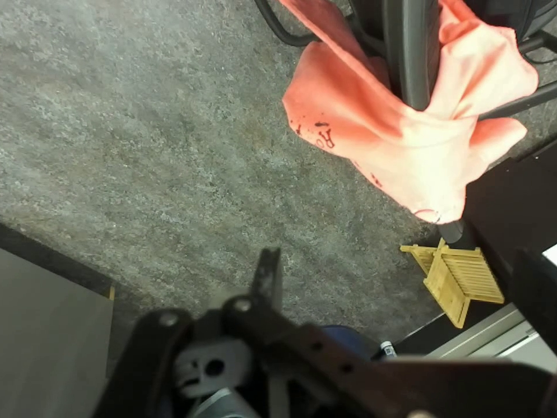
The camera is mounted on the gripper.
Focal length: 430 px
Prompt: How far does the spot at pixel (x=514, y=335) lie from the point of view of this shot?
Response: 204.3 cm

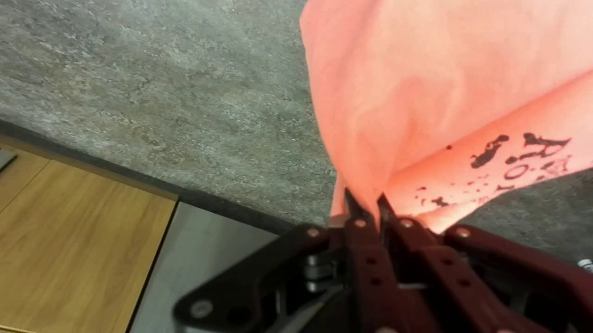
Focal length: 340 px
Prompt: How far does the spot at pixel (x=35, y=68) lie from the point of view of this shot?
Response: 119.7 cm

